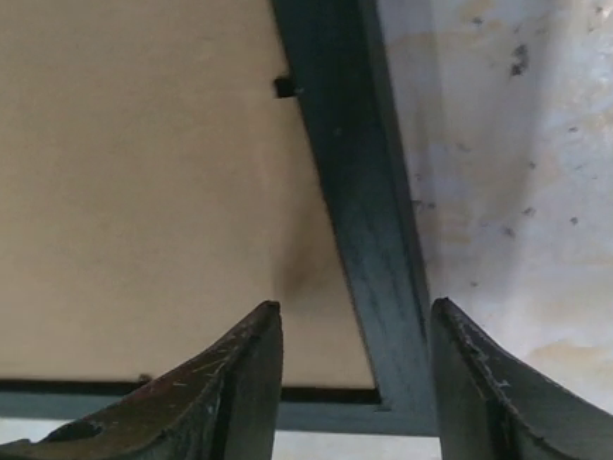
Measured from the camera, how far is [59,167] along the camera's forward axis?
0.149 metres

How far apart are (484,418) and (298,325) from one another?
0.088 metres

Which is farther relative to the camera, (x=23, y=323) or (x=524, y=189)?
(x=23, y=323)

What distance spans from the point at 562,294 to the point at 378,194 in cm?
5.5

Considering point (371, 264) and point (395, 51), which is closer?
point (395, 51)

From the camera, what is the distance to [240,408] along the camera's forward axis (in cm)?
9.4

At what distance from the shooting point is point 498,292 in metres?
0.150

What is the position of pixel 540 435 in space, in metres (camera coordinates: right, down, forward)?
(0.028, 0.024, 0.069)

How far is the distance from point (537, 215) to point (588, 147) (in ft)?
0.065

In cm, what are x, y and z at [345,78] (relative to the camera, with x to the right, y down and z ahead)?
(0.8, -2.9, 11.7)

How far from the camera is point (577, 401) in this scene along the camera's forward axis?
0.278 ft

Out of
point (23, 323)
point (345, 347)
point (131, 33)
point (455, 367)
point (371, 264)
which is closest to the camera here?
point (455, 367)

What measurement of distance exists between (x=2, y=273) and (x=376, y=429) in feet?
0.377

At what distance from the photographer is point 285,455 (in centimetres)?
22.2

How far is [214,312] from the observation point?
0.551ft

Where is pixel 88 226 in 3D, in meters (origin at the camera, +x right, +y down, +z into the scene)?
(-0.054, -0.001, 0.159)

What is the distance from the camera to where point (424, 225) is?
0.143 meters

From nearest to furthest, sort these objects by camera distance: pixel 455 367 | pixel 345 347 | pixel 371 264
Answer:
pixel 455 367 < pixel 371 264 < pixel 345 347

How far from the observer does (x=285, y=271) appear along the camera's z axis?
0.152 metres

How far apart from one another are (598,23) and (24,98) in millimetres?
119

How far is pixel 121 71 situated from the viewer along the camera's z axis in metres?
0.129

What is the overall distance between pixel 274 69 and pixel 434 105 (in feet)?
0.109

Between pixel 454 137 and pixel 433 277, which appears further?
pixel 433 277
